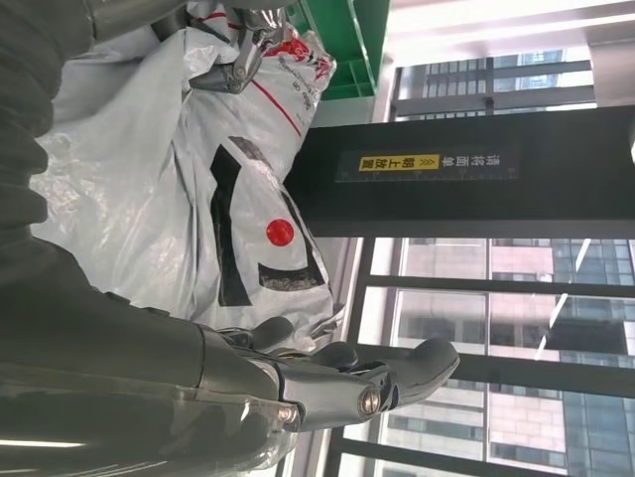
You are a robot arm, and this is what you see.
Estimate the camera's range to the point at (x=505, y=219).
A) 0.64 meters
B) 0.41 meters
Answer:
B
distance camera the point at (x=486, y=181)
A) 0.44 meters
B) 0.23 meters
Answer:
A
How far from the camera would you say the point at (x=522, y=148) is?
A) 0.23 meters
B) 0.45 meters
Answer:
B
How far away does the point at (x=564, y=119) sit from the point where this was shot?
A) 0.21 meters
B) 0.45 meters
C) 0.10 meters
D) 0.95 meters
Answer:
B
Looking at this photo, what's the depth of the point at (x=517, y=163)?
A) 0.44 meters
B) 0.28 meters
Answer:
A
